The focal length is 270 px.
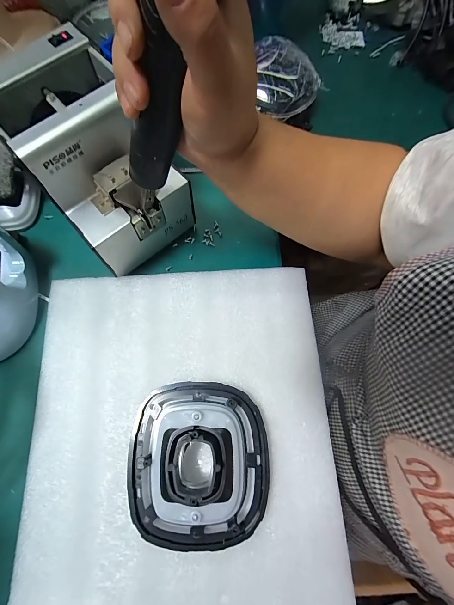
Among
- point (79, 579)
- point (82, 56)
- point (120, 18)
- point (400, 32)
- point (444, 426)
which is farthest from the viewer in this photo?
point (400, 32)

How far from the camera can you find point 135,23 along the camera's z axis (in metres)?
0.15

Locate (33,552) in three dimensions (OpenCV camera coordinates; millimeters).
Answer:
(-183, 236, 233)

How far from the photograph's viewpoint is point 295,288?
0.33 metres

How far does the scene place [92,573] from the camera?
0.753ft

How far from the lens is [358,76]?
47.3 cm

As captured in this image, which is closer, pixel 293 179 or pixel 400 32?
pixel 293 179

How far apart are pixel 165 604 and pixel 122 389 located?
0.19 meters

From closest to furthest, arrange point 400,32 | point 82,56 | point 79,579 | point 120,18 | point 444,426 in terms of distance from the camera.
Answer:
point 120,18 → point 444,426 → point 79,579 → point 82,56 → point 400,32

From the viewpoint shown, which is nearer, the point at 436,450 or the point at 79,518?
the point at 436,450

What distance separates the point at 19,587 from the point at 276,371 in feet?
1.02

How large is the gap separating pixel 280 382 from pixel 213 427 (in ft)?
0.29

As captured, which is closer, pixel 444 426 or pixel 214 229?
pixel 444 426

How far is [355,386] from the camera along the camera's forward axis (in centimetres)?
30.9

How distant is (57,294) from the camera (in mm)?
320

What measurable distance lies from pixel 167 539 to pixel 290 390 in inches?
7.03

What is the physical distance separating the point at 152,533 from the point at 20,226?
0.39 metres

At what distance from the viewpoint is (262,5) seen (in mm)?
474

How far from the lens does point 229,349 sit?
0.30 metres

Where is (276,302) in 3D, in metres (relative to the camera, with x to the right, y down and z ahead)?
(0.056, 0.002, 0.320)

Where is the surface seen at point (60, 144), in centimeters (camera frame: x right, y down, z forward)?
(-14.3, -13.3, 23.6)

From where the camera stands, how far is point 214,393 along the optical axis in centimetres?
27.2

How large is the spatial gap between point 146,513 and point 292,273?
290mm
